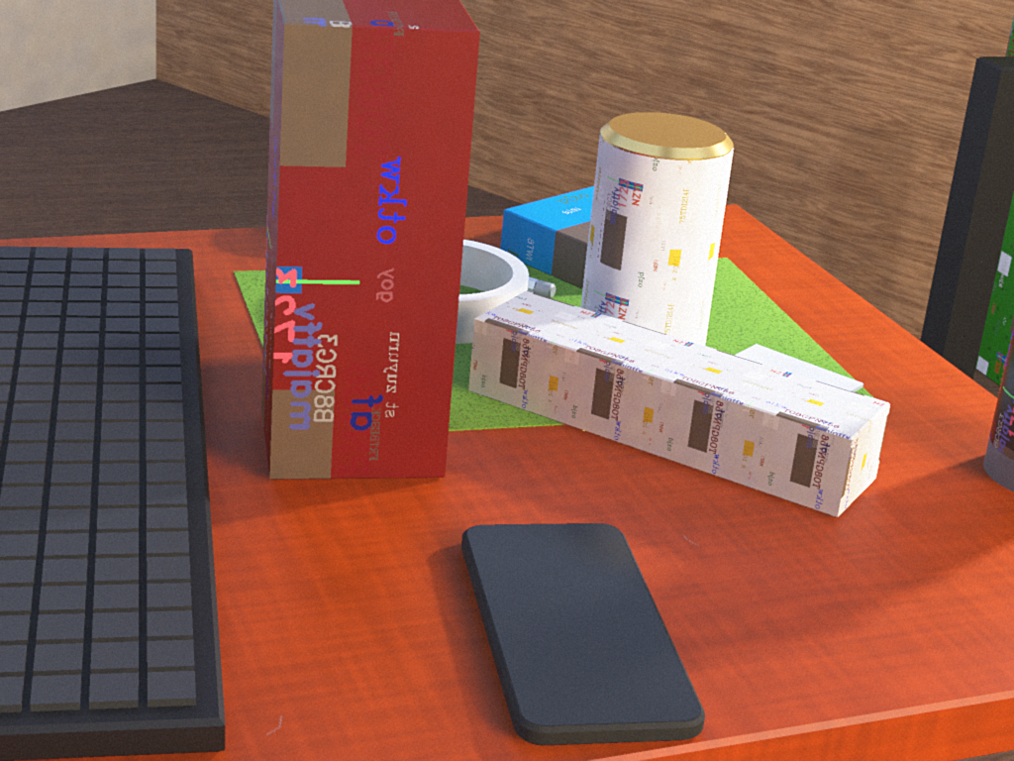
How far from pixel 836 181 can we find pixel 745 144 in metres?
0.207

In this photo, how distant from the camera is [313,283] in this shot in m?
0.736

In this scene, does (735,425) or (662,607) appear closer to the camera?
(662,607)

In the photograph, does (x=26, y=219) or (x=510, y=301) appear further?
(x=26, y=219)

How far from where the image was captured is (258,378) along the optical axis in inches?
34.08

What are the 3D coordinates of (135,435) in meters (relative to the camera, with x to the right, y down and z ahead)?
(-0.160, 0.024, 0.764)

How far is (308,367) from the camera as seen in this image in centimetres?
75.2

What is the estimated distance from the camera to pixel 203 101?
4.356 m

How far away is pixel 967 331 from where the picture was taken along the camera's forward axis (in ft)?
8.787

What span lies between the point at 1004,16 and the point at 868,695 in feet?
8.642

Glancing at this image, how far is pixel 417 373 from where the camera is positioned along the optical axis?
30.00 inches

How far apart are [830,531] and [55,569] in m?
0.329

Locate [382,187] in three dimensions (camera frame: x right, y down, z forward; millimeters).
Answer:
(-51, -78, 723)

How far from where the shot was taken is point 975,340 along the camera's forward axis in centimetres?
269.2

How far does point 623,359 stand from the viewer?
823 mm

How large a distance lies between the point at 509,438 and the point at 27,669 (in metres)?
0.285

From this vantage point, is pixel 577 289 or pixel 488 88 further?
pixel 488 88

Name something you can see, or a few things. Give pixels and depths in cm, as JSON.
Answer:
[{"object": "box", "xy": [680, 400], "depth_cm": 80.7}]
